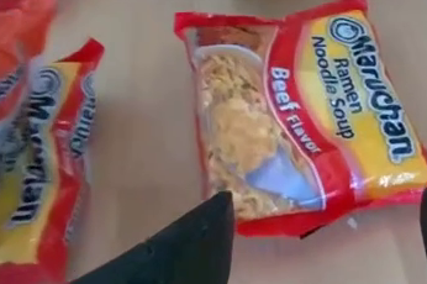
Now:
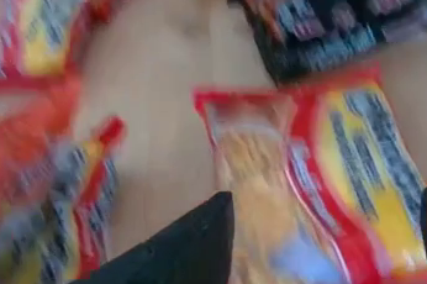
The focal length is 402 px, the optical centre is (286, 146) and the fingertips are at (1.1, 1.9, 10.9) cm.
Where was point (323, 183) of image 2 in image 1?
[302, 105]
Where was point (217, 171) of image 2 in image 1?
[197, 92]
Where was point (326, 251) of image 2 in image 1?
[303, 170]
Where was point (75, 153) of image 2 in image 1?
[51, 73]
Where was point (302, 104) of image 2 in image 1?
[284, 29]
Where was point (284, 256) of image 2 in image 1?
[262, 173]
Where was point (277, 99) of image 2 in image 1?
[258, 23]
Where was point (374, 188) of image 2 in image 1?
[353, 110]
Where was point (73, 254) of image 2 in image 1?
[52, 172]
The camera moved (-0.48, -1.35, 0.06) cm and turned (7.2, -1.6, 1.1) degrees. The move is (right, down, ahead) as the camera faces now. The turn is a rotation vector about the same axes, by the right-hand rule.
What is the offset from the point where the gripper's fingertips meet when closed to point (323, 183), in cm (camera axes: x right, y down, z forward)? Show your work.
Same point in image 1: (302, 105)
Lens distortion: small
With the camera's turn undone = (302, 105) rotated by (-7.2, 1.6, -1.1) degrees = (313, 155)
Parallax in y = 155 − 183 = -28 px
Pixels from centre = 155 − 146 = 9 px
Depth = (focal length × move down − pixels from centre × move ahead) / parallax = (402 × (-1.35) − 9 × 0.06) / (-28) = (-542.7 − 0.54) / (-28) = -543.24 / (-28) = 19.4 cm
Right of the camera = (x − centre x) × depth / focal length = (323 − 286) × 19.4 / 402 = 1.8 cm
Down from the camera = (y − centre y) × depth / focal length = (183 − 146) × 19.4 / 402 = 1.8 cm
Offset = (right, down, depth) − fingertips = (1.8, 1.8, 19.4) − (1.1, 1.9, 10.9) = (0.7, -0.1, 8.5) cm
Between the fingers? no
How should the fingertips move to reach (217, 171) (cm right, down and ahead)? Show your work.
Same point in image 1: (197, 92)
Lens distortion: small
With the camera's turn undone = (197, 92) rotated by (-7.2, 1.6, -1.1) degrees = (209, 145)
Parallax in y = 145 − 171 = -26 px
Pixels from centre = 145 − 146 = -1 px
Depth = (focal length × move down − pixels from centre × move ahead) / parallax = (402 × (-1.35) − (-1) × 0.06) / (-26) = (-542.7 − (-0.06)) / (-26) = -542.64 / (-26) = 20.9 cm
Right of the camera = (x − centre x) × depth / focal length = (217 − 286) × 20.9 / 402 = -3.6 cm
Down from the camera = (y − centre y) × depth / focal length = (171 − 146) × 20.9 / 402 = 1.3 cm
Offset = (right, down, depth) − fingertips = (-3.6, 1.3, 20.9) − (1.1, 1.9, 10.9) = (-4.7, -0.6, 10.0) cm
Between the fingers? no
